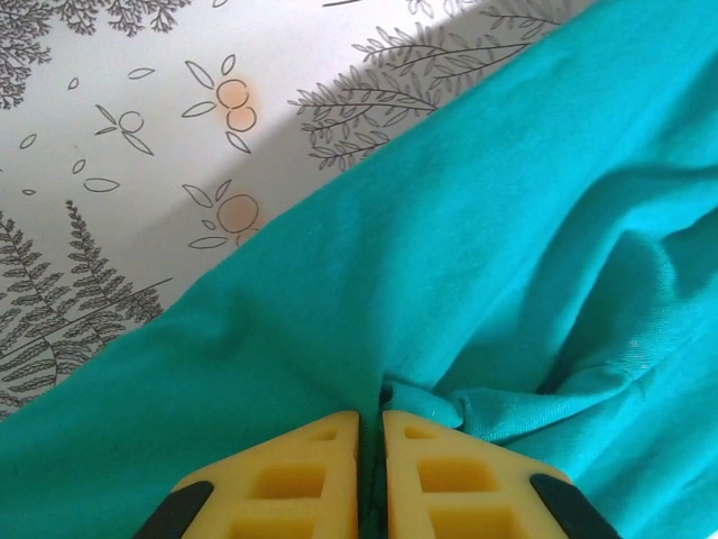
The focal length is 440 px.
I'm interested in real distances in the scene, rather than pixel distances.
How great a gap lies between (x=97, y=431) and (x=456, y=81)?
0.148 metres

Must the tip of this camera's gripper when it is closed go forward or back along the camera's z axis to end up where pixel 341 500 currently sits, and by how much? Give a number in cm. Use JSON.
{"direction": "back", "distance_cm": 3.5}

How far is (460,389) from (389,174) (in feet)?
0.214

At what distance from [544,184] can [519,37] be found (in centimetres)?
5.4

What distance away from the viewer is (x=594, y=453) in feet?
0.426

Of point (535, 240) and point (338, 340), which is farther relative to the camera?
point (535, 240)

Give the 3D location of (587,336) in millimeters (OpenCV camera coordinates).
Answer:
(70, 21, 135)

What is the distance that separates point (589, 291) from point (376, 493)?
0.306 feet

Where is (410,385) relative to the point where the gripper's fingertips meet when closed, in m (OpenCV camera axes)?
(0.011, -0.004, 0.022)

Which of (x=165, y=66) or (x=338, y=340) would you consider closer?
(x=338, y=340)

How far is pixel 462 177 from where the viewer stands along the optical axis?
0.124 m

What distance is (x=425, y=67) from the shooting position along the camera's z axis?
5.60 inches

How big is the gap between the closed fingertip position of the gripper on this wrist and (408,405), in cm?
1.8

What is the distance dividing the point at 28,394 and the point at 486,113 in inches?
6.29

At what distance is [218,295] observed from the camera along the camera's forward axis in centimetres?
12.0

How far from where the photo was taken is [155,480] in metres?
0.111

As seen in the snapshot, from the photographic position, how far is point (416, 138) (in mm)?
125

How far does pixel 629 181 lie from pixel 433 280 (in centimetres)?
7.9

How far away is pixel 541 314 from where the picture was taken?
13.4cm

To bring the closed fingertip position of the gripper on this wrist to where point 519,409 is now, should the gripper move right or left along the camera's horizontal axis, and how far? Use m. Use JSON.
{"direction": "right", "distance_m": 0.042}

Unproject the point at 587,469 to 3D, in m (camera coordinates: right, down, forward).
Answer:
(0.071, 0.064, 0.138)

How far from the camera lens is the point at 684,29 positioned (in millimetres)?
142

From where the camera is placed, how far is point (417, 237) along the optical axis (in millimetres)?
119

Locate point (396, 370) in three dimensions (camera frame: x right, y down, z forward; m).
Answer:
(0.009, 0.026, 0.114)
